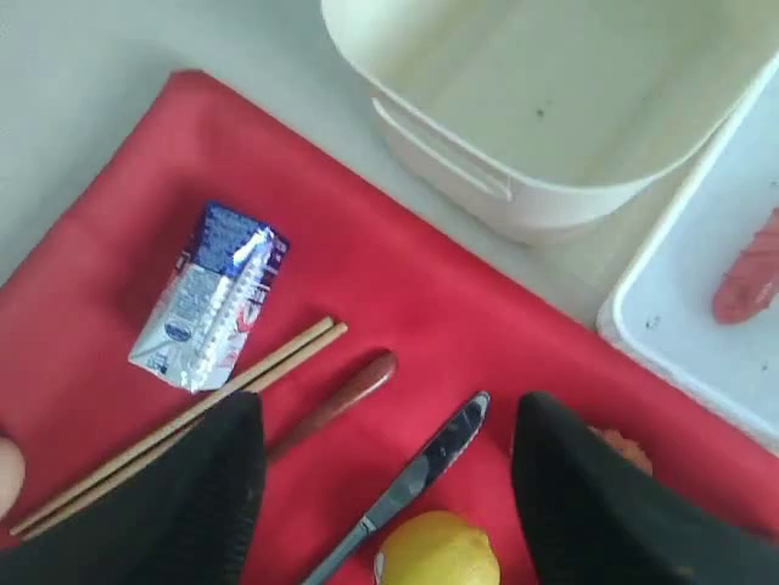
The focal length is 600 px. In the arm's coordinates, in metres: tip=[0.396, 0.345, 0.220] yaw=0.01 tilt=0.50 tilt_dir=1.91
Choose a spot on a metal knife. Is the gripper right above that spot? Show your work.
Metal knife: at (453, 439)
Spot straight below the gripper: (450, 371)
Error right in the picture ≈ 0.002 m
Error up in the picture ≈ -0.038 m
Picture right, in the arm's axes = (cos(yaw), sin(yaw)) = (cos(0.01), sin(0.01)) = (1.000, 0.010)
Picture up, in the arm's axes = (-sin(yaw), cos(yaw)) = (-0.010, 1.000)
Move = error right * picture right + error up * picture up = 0.002 * (1.000, 0.010) + (-0.038) * (-0.010, 1.000) = (0.002, -0.038) m
New position = tip + move = (0.396, 0.345) + (0.002, -0.038) = (0.398, 0.307) m
Length of the move = sqrt(0.002^2 + (-0.038)^2) = 0.038 m
Lined up (within 0.02 m)? 0.038 >= 0.02, so no
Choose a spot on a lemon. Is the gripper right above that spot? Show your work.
Lemon: at (433, 549)
Spot straight below the gripper: (450, 371)
Error right in the picture ≈ -0.006 m
Error up in the picture ≈ -0.082 m
Picture right, in the arm's axes = (cos(yaw), sin(yaw)) = (cos(0.01), sin(0.01)) = (1.000, 0.010)
Picture up, in the arm's axes = (-sin(yaw), cos(yaw)) = (-0.010, 1.000)
Move = error right * picture right + error up * picture up = -0.006 * (1.000, 0.010) + (-0.082) * (-0.010, 1.000) = (-0.005, -0.082) m
New position = tip + move = (0.396, 0.345) + (-0.005, -0.082) = (0.391, 0.263) m
Length of the move = sqrt((-0.005)^2 + (-0.082)^2) = 0.082 m
Lined up (within 0.02 m)? 0.082 >= 0.02, so no
